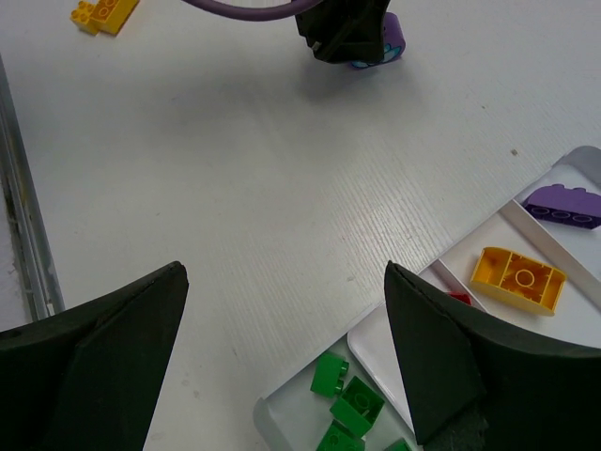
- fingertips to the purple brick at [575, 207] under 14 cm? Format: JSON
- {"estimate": false}
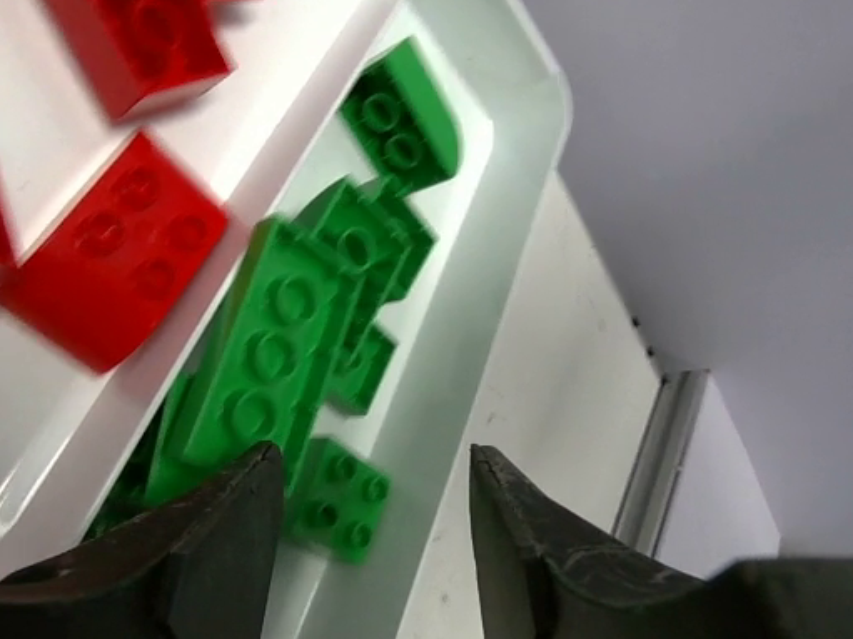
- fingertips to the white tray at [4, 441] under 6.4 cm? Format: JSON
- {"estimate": false}
